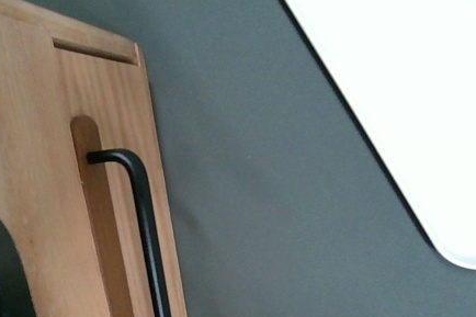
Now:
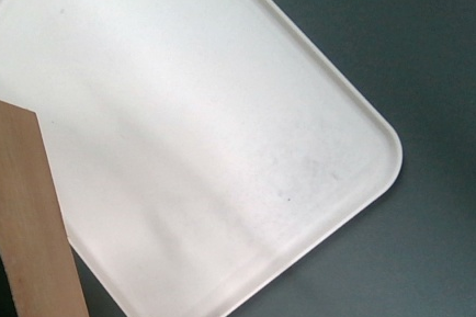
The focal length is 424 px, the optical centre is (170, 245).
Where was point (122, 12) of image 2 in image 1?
out of view
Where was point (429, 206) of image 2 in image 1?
out of view
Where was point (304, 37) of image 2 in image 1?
out of view
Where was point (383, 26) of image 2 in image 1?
out of view
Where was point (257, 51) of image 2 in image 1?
out of view
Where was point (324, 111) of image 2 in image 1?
out of view
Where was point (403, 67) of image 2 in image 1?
out of view
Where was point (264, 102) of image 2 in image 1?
out of view
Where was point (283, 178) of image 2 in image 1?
out of view
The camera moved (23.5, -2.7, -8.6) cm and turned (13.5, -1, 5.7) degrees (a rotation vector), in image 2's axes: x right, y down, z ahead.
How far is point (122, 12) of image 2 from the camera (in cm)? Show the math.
Same point in image 1: out of view, so can't triangulate
Depth ≈ 37.4 cm
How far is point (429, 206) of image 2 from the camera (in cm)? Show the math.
Same point in image 1: out of view, so can't triangulate
Depth ≈ 31.8 cm
